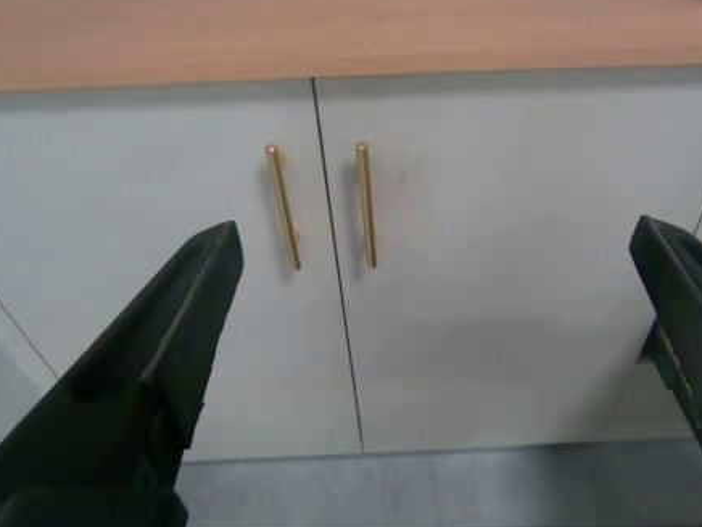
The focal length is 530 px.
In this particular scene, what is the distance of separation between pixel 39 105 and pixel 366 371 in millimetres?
470

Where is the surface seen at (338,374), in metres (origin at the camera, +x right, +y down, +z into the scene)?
(-0.016, 0.152, 0.720)

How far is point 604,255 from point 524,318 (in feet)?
0.418

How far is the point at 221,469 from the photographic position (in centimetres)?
96.9

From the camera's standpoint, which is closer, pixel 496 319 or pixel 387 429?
pixel 496 319

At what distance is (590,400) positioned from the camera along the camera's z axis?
2.542ft

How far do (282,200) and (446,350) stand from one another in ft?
1.028

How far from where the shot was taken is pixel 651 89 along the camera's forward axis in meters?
0.429

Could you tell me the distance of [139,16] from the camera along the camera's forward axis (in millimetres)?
505

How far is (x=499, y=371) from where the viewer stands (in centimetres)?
71.8

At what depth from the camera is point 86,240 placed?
0.563 metres

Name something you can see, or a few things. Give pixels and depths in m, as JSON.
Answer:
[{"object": "cupboard doors", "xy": [498, 287], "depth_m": 0.603}]

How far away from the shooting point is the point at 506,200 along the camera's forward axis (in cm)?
51.6

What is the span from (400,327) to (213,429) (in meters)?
0.358

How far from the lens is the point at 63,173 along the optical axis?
0.508 metres

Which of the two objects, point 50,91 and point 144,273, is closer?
point 50,91

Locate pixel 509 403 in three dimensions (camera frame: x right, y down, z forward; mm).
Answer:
(240, 213, 775)

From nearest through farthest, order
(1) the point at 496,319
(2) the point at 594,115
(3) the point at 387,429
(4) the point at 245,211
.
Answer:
1. (2) the point at 594,115
2. (4) the point at 245,211
3. (1) the point at 496,319
4. (3) the point at 387,429
